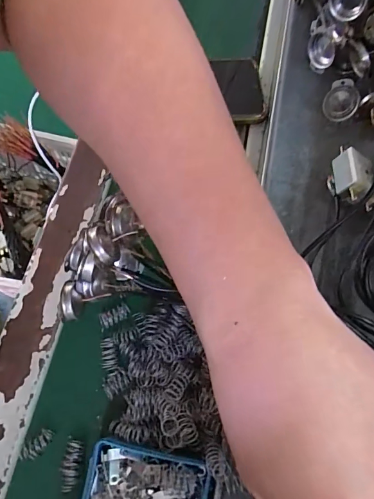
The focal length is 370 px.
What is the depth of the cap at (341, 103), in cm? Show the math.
Edges: (341, 78), (341, 122)
Real span ~ 3.6 cm
Span in the image = 122 - 78 = 44 px
Distance = focal length * real span / span in the image = 370 * 3.6 / 44 = 30.3 cm
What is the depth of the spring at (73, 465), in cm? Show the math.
Edges: (76, 438), (65, 493)
Real span ~ 3.5 cm
Span in the image = sqrt((76 - 65)**2 + (493 - 438)**2) = 56 px
Distance = focal length * real span / span in the image = 370 * 3.5 / 56 = 23.1 cm
